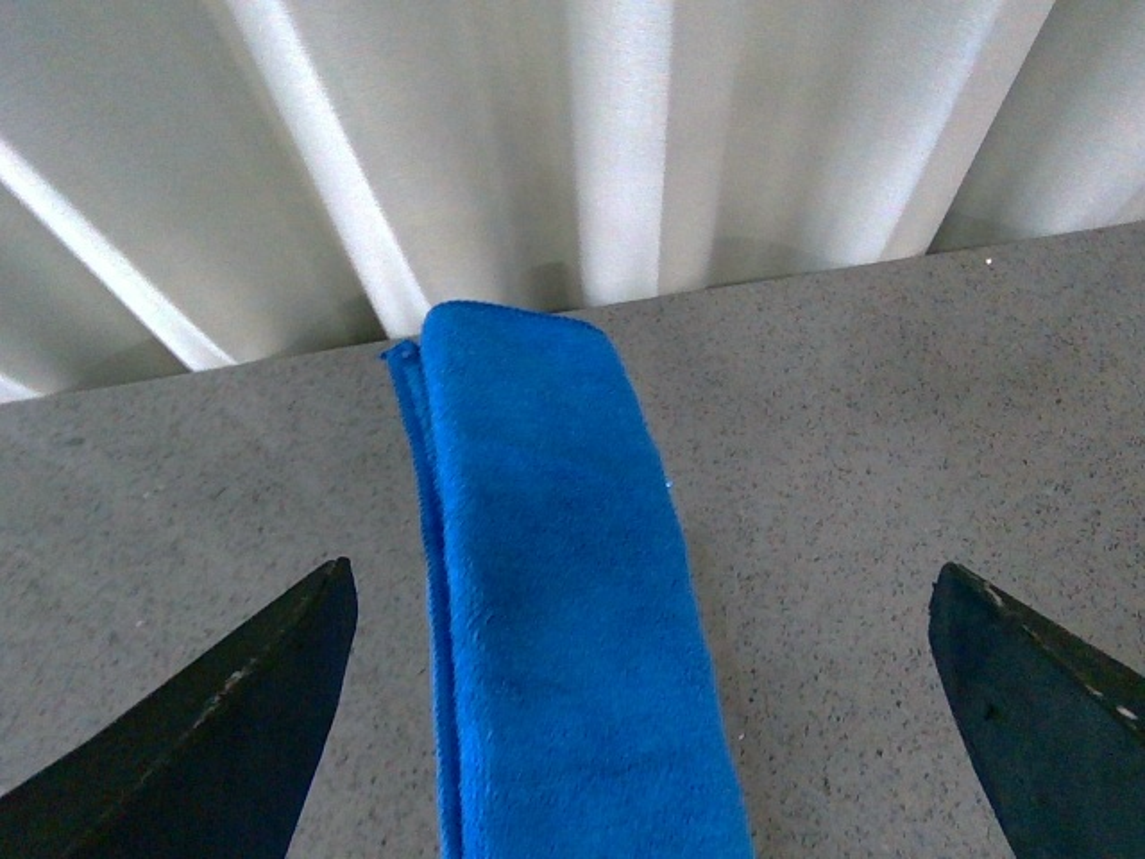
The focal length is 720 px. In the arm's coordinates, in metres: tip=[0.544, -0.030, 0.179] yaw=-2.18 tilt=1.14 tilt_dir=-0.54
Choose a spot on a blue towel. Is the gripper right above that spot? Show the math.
Blue towel: pixel (582, 747)
Where the gripper would land: (656, 774)
Gap right in the image ≈ -0.021 m
Gap up in the image ≈ 0.006 m
Image right, in the arm's axes = (cos(yaw), sin(yaw)) = (cos(-2.18), sin(-2.18)) = (-0.572, -0.820)
Image up, in the arm's axes = (-sin(yaw), cos(yaw)) = (0.820, -0.572)
Move = gap right * image right + gap up * image up = -0.021 * (-0.572, -0.820) + 0.006 * (0.820, -0.572) = (0.017, 0.014) m
Target = tip + move = (0.544, -0.030) + (0.017, 0.014) = (0.561, -0.016) m
Distance to move = sqrt(0.017^2 + 0.014^2) = 0.022 m
Lined up (within 0.02 m)? 0.022 >= 0.02, so no
